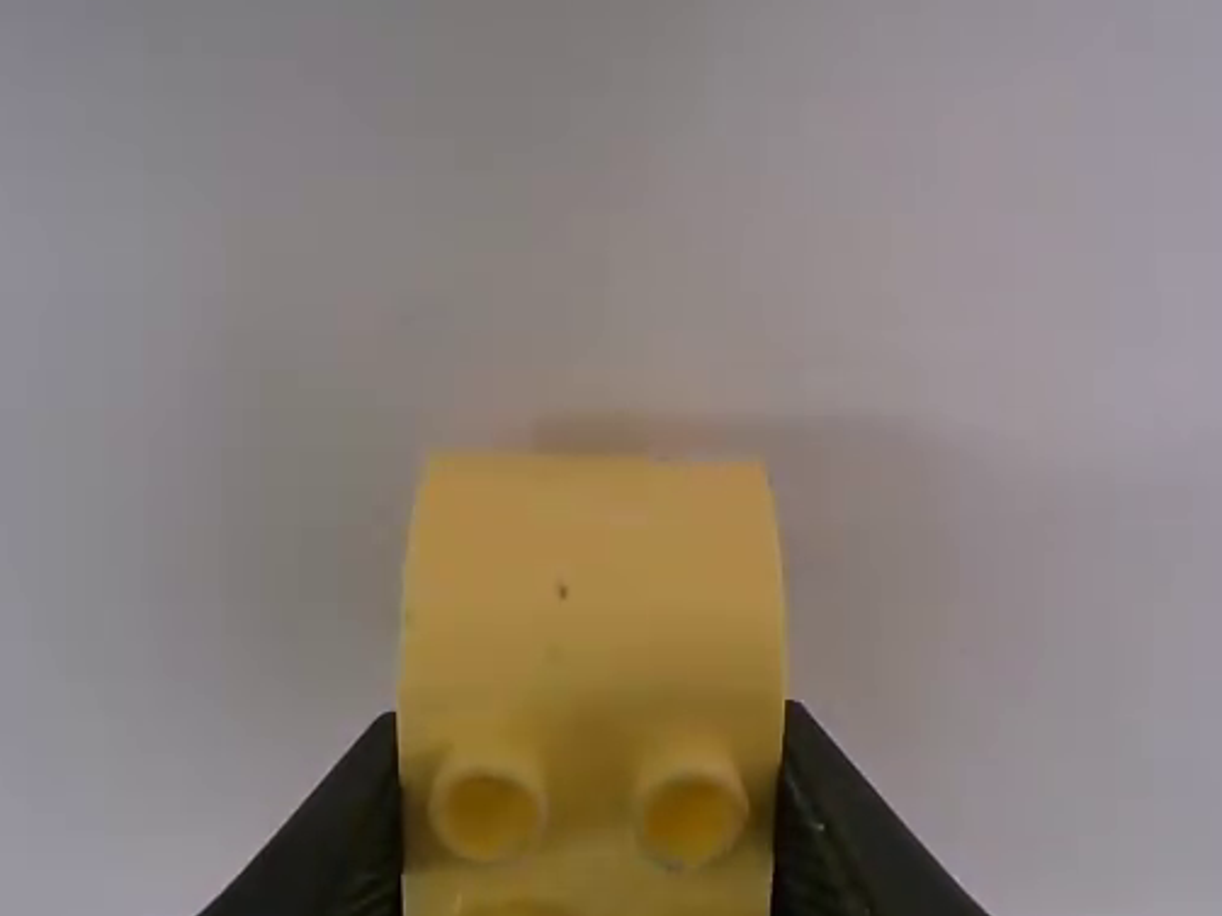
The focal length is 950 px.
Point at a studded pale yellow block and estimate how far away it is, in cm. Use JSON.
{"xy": [596, 676], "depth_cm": 7.8}
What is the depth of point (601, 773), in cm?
7.7
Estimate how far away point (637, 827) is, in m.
0.075
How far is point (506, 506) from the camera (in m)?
0.087
